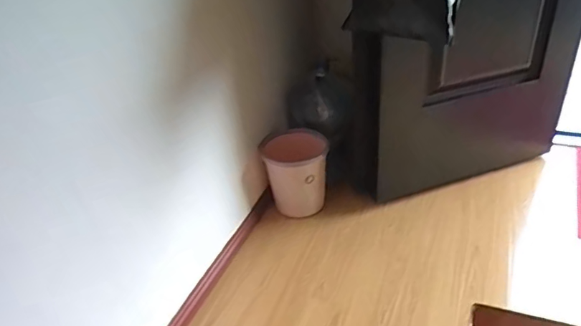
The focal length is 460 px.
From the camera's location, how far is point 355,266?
59.38 inches

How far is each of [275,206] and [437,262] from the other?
2.015ft

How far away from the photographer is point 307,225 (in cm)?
167.9

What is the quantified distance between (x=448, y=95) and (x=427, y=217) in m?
0.444

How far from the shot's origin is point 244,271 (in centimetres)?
151.4

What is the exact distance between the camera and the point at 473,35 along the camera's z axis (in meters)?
1.494

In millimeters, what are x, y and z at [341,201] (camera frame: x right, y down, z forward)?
(199, 153, 1808)

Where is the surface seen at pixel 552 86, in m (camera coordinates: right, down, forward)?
(0.978, -0.286, 1.712)

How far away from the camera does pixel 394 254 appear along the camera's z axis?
1.530m

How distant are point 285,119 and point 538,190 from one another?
3.232 ft

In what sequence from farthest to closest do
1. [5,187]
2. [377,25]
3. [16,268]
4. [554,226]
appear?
1. [554,226]
2. [377,25]
3. [16,268]
4. [5,187]

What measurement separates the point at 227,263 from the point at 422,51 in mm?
924

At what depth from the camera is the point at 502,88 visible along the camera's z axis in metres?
1.670

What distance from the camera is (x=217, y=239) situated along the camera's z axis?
1.614 metres

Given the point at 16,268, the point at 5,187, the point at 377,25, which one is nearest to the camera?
the point at 5,187

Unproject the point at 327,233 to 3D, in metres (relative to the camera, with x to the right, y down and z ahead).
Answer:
(0.132, 0.254, 1.638)

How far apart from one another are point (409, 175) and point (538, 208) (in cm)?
46.3

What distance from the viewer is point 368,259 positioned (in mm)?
1522

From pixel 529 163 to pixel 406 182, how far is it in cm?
53.7

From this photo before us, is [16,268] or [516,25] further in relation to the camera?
[516,25]

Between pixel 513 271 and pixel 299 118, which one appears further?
pixel 299 118

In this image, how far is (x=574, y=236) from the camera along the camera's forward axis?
1.544 m

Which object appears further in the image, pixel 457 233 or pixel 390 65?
pixel 457 233
